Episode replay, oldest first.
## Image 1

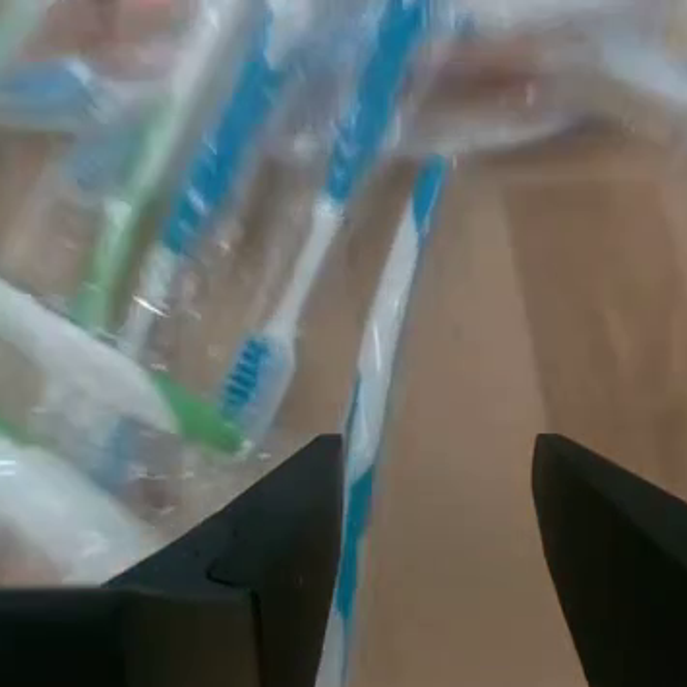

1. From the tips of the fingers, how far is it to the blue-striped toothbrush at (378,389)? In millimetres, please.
45 mm
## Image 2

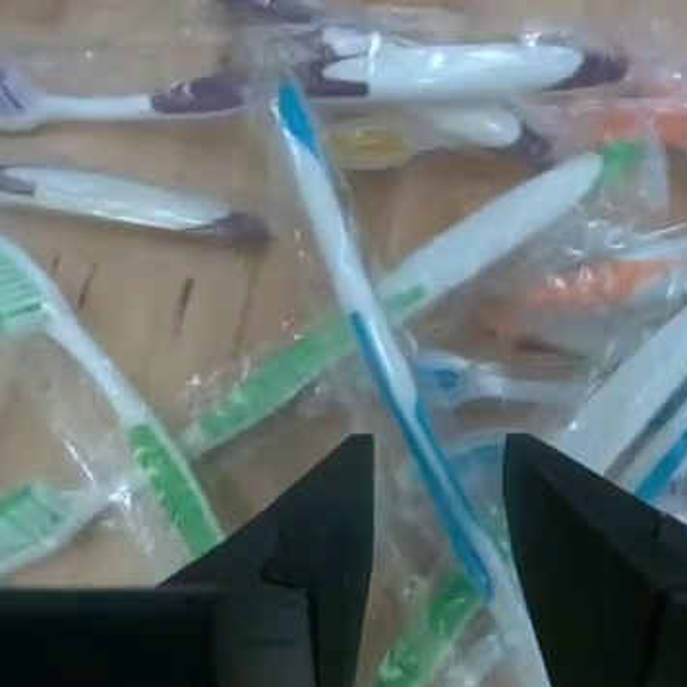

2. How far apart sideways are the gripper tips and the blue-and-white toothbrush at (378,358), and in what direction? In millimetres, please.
13 mm to the left
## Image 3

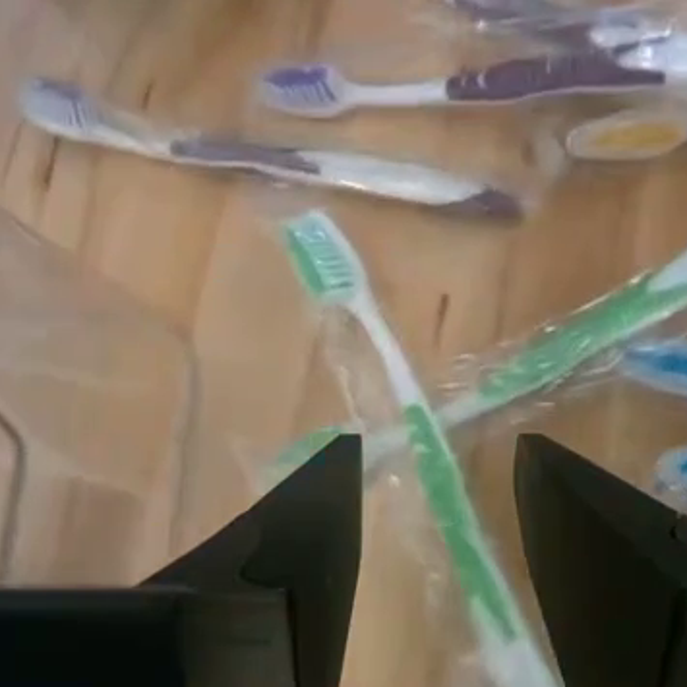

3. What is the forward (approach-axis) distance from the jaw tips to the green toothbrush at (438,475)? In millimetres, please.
56 mm
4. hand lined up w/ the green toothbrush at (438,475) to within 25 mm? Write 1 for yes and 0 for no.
0
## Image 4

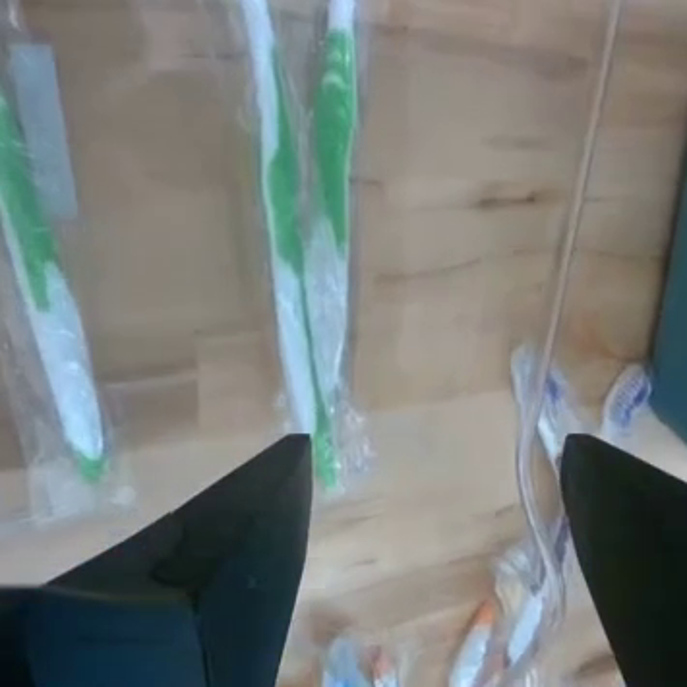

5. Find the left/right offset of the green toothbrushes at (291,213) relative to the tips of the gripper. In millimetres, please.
41 mm to the left
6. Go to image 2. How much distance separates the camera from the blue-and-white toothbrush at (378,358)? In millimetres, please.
131 mm
